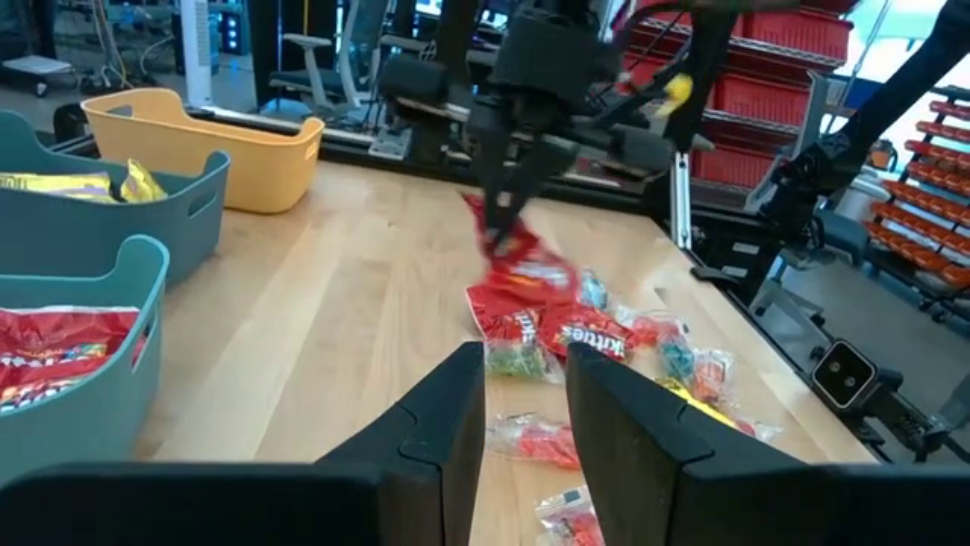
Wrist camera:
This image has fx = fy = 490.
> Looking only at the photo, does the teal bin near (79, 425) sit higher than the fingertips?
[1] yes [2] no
[2]
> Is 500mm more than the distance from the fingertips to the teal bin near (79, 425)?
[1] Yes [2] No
[1]
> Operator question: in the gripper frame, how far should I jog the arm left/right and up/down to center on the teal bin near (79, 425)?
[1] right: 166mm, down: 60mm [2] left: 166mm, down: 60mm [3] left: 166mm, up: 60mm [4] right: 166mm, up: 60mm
[2]
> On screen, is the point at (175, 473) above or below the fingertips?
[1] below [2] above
[1]
